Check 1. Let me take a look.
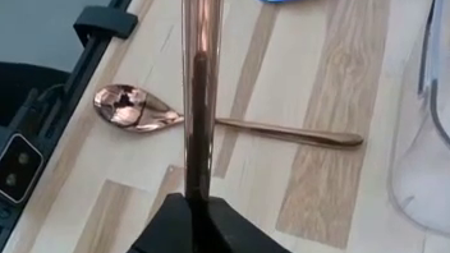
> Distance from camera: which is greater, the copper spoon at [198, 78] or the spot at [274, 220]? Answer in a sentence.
Of the pair the copper spoon at [198, 78] and the spot at [274, 220], the one farther out is the spot at [274, 220].
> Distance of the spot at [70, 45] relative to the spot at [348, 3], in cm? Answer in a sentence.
Taking depth into account, the spot at [348, 3] and the spot at [70, 45] are 126.7 cm apart.
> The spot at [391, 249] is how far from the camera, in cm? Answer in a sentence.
The distance between the camera and the spot at [391, 249] comes out to 28.0 cm.
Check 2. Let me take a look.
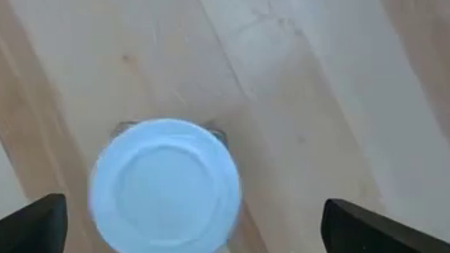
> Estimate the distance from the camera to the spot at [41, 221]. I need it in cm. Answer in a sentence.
The distance between the camera and the spot at [41, 221] comes out to 8.2 cm.
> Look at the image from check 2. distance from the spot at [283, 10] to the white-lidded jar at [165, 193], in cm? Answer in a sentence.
The distance from the spot at [283, 10] to the white-lidded jar at [165, 193] is 15.2 cm.
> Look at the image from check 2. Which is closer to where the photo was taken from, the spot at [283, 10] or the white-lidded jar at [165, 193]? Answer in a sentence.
Of the spot at [283, 10] and the white-lidded jar at [165, 193], the lower depth value goes to the white-lidded jar at [165, 193].
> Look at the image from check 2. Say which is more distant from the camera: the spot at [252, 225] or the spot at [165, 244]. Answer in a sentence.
Given the spot at [252, 225] and the spot at [165, 244], the farther one from the lens is the spot at [252, 225].
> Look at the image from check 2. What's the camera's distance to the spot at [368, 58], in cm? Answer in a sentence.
From where the picture was taken, the spot at [368, 58] is about 23.8 cm away.
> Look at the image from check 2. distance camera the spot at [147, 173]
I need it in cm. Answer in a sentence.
The camera sees the spot at [147, 173] at a depth of 11.3 cm.
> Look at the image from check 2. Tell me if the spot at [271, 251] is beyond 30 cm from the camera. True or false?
false
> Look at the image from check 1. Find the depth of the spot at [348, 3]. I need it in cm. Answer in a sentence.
The spot at [348, 3] is at a depth of 38.9 cm.
